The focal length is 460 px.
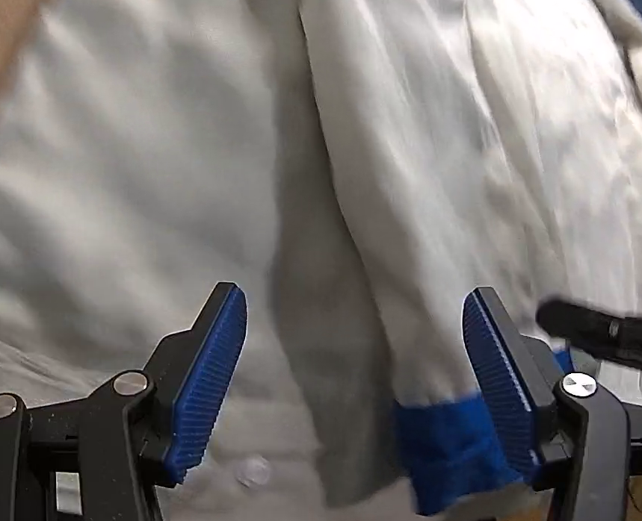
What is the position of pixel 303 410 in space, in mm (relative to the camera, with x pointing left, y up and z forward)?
(7, -56, 163)

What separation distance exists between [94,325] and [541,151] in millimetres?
292

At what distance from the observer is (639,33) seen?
17.62 inches

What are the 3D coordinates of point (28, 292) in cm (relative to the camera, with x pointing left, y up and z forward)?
(8.9, -1.4, 12.0)

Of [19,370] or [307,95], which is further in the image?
[307,95]

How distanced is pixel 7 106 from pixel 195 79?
0.073m

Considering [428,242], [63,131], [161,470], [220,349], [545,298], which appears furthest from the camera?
[545,298]

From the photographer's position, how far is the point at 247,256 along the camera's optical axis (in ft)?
0.533

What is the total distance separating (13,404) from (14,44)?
0.370 ft

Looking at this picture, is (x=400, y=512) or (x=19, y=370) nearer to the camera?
(x=19, y=370)

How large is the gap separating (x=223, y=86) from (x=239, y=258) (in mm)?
66

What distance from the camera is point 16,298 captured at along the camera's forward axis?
11.8cm

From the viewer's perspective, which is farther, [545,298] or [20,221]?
[545,298]

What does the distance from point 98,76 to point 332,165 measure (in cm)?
9.6

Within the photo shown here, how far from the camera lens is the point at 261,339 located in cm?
16.0

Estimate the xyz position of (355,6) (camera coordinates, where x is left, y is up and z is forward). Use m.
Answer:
(-0.013, 0.105, 0.168)

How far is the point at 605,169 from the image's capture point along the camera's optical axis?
360mm

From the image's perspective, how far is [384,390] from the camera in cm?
18.5

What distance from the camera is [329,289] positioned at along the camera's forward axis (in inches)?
7.02

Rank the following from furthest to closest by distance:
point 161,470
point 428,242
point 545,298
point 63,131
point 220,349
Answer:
point 545,298, point 428,242, point 63,131, point 220,349, point 161,470

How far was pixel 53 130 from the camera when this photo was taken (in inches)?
5.13

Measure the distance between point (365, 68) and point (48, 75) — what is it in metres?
0.119

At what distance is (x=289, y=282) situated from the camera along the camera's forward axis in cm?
16.9
